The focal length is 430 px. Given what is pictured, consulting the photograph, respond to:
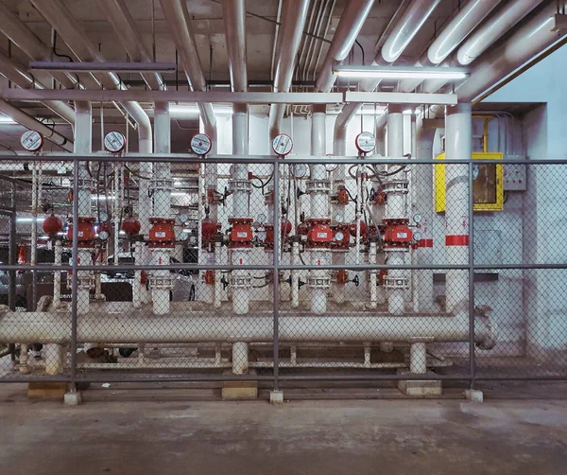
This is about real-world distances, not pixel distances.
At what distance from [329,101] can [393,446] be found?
11.7 ft

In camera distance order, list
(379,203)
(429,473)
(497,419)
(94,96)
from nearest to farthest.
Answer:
(429,473)
(497,419)
(94,96)
(379,203)

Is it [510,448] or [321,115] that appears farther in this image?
[321,115]

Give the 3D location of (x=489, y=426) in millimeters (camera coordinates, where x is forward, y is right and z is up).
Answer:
(3918, 1874, -1711)

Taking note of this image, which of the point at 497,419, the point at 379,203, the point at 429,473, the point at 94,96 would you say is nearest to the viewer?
the point at 429,473

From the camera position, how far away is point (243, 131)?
5941mm

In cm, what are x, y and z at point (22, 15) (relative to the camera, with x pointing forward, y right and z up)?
(548, -331, 281)

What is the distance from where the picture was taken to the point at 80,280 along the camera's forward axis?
197 inches

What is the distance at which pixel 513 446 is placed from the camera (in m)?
3.55

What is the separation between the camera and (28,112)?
816cm

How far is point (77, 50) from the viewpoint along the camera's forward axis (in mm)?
4719

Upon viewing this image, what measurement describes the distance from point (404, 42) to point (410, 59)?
2533 millimetres

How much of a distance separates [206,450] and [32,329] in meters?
2.48

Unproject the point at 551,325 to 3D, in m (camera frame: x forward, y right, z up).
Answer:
(6.30, 3.91, -1.29)

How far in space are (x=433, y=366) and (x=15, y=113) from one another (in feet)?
23.0

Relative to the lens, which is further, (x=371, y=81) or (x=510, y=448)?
(x=371, y=81)

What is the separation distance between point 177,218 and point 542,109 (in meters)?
5.64

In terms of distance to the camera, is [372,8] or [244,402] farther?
[372,8]

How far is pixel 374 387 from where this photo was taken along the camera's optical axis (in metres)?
4.96

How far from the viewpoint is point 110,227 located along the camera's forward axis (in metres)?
5.68

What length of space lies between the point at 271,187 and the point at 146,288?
7.35 ft

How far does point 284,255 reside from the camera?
6430 millimetres

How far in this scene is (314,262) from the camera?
513cm
